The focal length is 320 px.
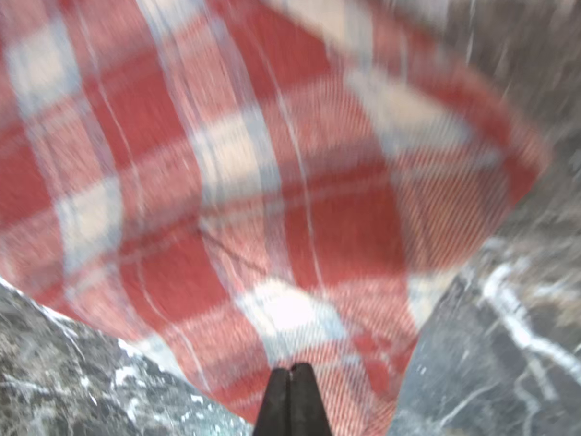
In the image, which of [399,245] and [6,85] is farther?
[6,85]

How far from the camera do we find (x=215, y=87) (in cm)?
16.5

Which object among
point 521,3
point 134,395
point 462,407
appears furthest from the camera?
point 134,395

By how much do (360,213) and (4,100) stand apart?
0.728 ft

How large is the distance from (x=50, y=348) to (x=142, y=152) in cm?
17.7

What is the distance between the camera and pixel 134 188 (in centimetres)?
18.6

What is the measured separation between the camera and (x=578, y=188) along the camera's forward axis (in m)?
0.143

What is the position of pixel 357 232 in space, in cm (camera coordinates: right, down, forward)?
(3.0, 0.6, 14.6)

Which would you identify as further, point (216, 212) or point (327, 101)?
point (216, 212)

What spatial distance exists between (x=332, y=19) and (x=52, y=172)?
18.0 centimetres

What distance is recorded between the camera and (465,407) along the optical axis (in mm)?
177

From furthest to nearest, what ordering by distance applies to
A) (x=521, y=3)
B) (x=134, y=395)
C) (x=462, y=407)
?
1. (x=134, y=395)
2. (x=462, y=407)
3. (x=521, y=3)

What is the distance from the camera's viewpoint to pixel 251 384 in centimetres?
17.1

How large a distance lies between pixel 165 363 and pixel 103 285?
0.180ft

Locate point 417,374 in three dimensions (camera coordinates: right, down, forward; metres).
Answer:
(0.069, 0.080, 0.180)

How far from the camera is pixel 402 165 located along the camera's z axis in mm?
140

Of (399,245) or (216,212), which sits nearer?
(399,245)

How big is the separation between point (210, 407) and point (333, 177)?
0.558ft

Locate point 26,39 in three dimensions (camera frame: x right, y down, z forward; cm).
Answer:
(-16.0, -10.2, 19.1)

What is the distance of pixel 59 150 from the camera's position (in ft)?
0.625

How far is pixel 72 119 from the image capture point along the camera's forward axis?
188 millimetres

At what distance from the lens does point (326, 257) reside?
151 millimetres

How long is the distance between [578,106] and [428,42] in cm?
6.9
